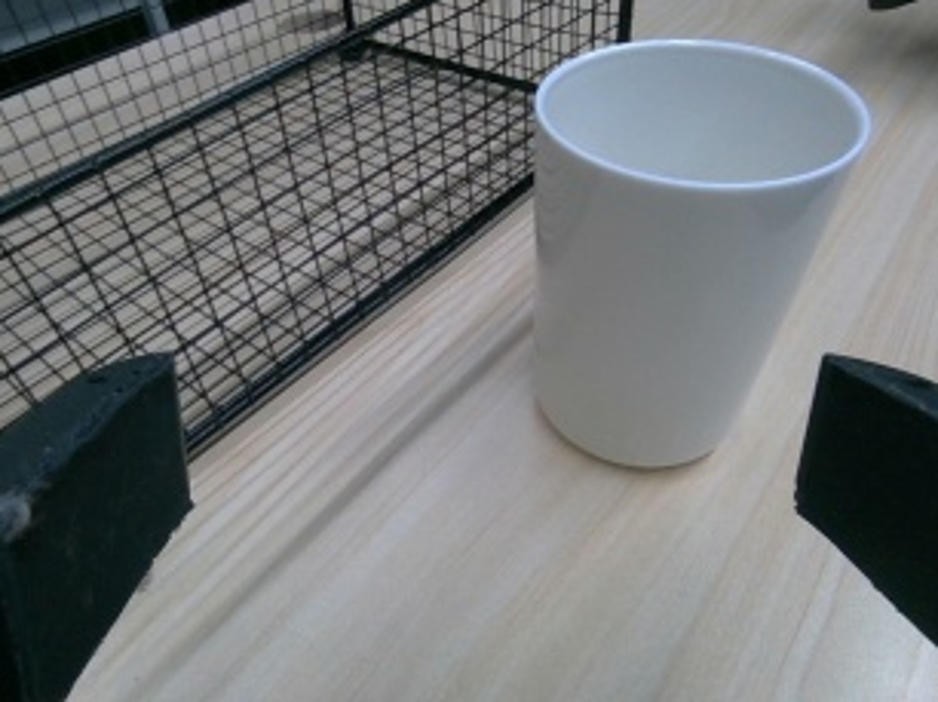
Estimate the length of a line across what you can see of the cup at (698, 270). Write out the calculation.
Physical size ≈ 11.4 cm
Edges: (693, 457), (705, 40)
Size in the image = sqrt((705 - 693)^2 + (457 - 40)^2) = 417 px
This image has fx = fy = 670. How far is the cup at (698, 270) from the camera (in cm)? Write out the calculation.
Distance from the camera = focal length * physical size / size in the image = 670 * 11.4 / 417 = 18.3 cm
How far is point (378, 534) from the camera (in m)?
0.189
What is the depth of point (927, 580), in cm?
7.4
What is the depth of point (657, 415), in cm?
17.6
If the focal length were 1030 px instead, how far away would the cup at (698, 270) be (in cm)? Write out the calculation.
Distance from the camera = focal length * physical size / size in the image = 1030 * 11.4 / 417 = 28.2 cm
